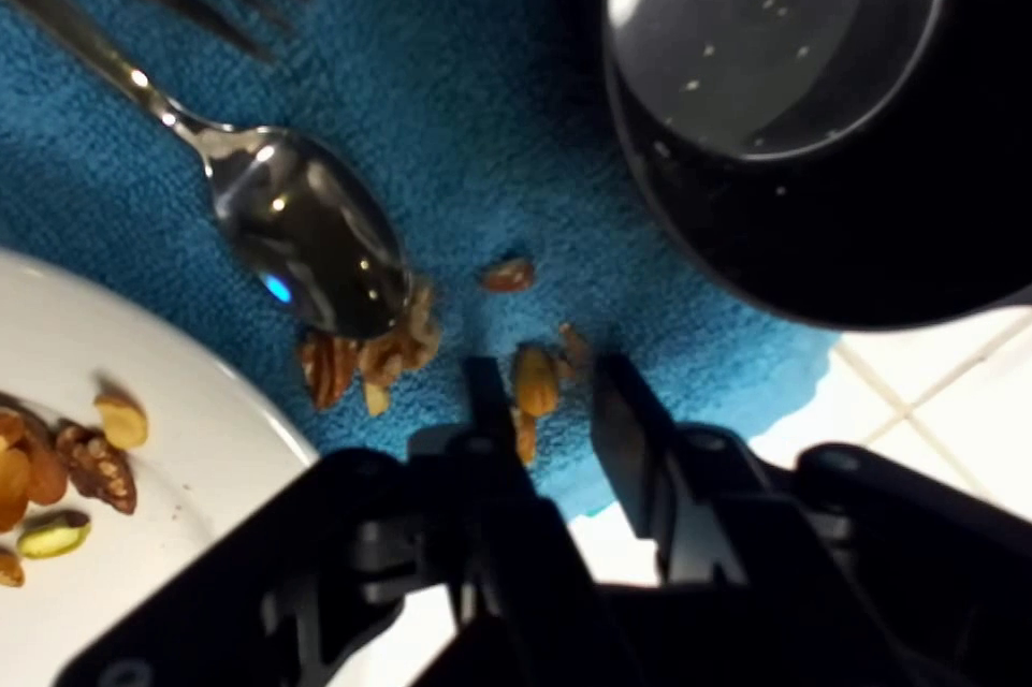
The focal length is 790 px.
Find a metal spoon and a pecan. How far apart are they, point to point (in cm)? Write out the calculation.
Metal spoon: at (305, 229), depth ≈ 15.5 cm
Pecan: at (96, 462), depth ≈ 16.8 cm
Offset across the image ≈ 6.7 cm
Depth offset = 16.8 − 15.5 = 1.3 cm
Straight-line distance = √(offset across the image² + depth offset²) = √(6.7² + 1.3²) = 6.8 cm
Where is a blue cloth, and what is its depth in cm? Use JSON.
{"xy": [434, 73], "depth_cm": 14.6}
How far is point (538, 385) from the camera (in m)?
0.177
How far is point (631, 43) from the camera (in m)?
0.146
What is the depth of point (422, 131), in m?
0.151
